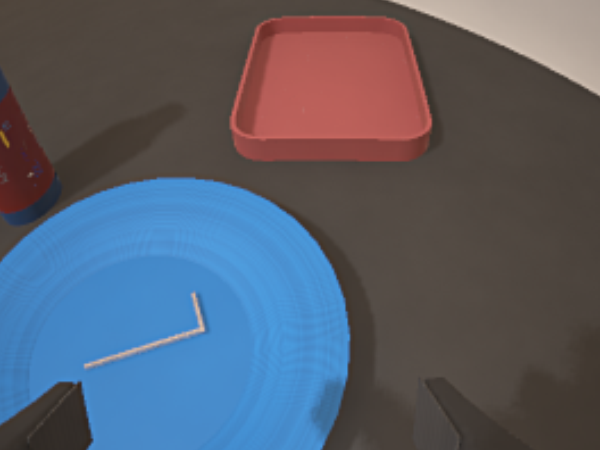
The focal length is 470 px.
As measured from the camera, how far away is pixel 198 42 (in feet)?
1.564

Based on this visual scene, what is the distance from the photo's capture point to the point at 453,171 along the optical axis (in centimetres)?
32.2

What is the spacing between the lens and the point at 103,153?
361mm

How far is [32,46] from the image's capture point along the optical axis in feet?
1.790

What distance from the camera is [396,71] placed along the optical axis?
40.6 cm

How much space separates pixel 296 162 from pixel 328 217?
0.057 metres

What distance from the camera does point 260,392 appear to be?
0.217 m

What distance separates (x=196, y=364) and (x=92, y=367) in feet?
0.196

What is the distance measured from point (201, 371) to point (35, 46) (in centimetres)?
54.4

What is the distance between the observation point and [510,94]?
15.27 inches

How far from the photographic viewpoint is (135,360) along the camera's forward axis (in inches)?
9.25

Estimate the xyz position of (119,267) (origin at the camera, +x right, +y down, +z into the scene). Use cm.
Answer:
(-11.1, 2.4, 27.7)

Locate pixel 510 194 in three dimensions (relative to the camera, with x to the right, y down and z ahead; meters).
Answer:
(0.144, -0.025, 0.306)
